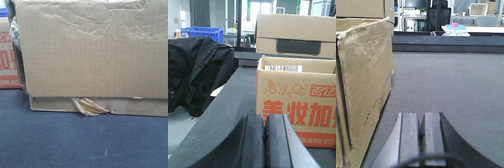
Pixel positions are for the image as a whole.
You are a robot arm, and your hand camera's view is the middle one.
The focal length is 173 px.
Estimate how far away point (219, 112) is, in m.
0.472
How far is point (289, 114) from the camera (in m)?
0.342
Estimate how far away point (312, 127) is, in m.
0.346
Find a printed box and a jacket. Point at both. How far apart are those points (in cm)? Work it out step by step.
Printed box: at (311, 105), depth ≈ 33.4 cm
Jacket: at (189, 73), depth ≈ 107.8 cm
Gap in the image plane ≈ 55.2 cm
Depth gap = 107.8 - 33.4 = 74.4 cm
Distance = √(gap in the image plane² + depth gap²) = √(55.2² + 74.4²) = 92.6 cm
